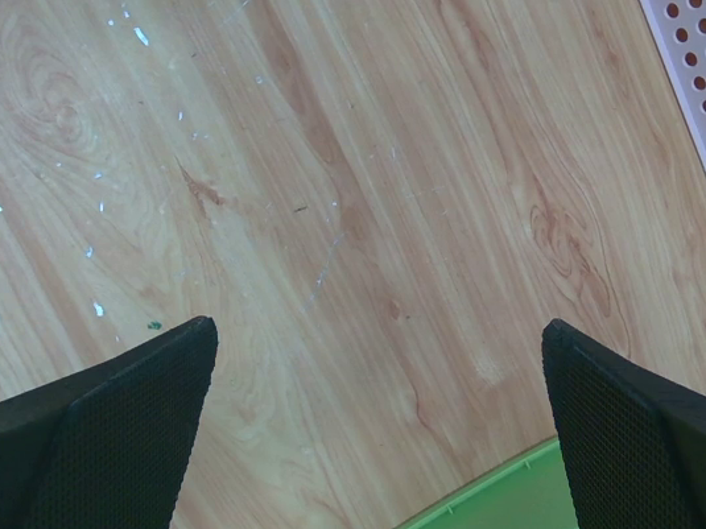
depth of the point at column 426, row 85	29.2 centimetres
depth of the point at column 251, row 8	27.1 centimetres
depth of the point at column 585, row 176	31.7 centimetres
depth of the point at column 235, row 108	27.3 centimetres
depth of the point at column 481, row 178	30.3 centimetres
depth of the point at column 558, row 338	13.2 centimetres
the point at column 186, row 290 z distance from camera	27.5 centimetres
